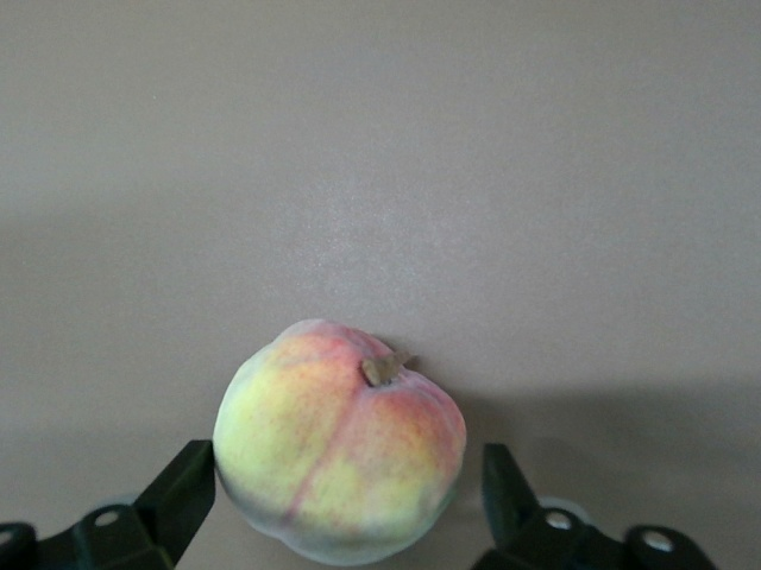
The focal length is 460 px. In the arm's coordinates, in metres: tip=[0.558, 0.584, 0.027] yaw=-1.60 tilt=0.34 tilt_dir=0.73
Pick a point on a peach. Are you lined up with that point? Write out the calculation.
Peach: at (339, 441)
Where the gripper would land: (353, 454)
Gap right in the picture: about 0.008 m (as if seen from straight overhead; perspective puts the point's pixel left of the landing spot)
Gap up in the picture: about 0.012 m
Picture right, in the arm's axes = (cos(yaw), sin(yaw)) = (cos(-1.60), sin(-1.60)) = (-0.029, -1.000)
Picture up, in the arm's axes = (-sin(yaw), cos(yaw)) = (1.000, -0.029)
Move = gap right * picture right + gap up * picture up = 0.008 * (-0.029, -1.000) + 0.012 * (1.000, -0.029) = (0.012, -0.008) m
Goal = tip + move = (0.558, 0.584) + (0.012, -0.008) = (0.570, 0.576) m
Distance to move = sqrt(0.012^2 + (-0.008)^2) = 0.014 m
Lined up (within 0.02 m)? 0.014 < 0.02, so yes
